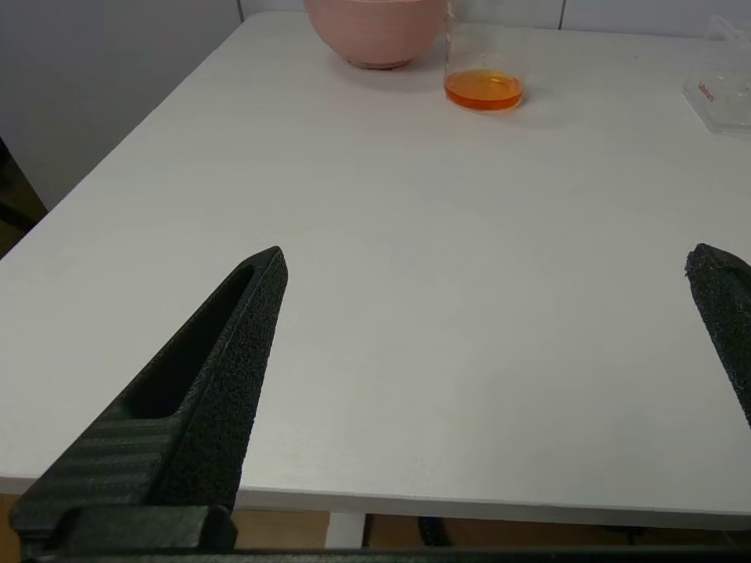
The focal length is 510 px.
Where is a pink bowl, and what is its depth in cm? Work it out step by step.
Location: (379, 32)
Endpoints: (318, 34), (436, 34)
Apparent span = 436 - 318 = 118 px
Actual span: about 11.2 cm
Depth = focal length * actual span / apparent span = 510 * 11.2 / 118 = 48.4 cm
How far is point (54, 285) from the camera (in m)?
0.287
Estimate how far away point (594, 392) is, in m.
0.251
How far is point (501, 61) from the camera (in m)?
0.526
